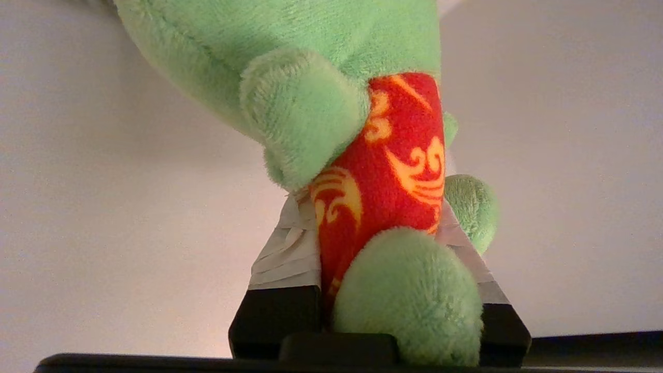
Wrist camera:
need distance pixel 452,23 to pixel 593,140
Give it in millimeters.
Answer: 281mm.
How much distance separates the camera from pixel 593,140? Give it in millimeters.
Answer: 497mm.
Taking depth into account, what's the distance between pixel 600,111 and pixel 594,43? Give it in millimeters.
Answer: 97mm.
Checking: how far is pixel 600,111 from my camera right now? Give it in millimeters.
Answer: 486mm.
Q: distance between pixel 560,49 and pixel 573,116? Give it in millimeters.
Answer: 102mm.
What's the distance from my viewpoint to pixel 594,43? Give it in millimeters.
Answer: 476mm.
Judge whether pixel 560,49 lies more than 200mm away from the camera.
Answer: Yes.
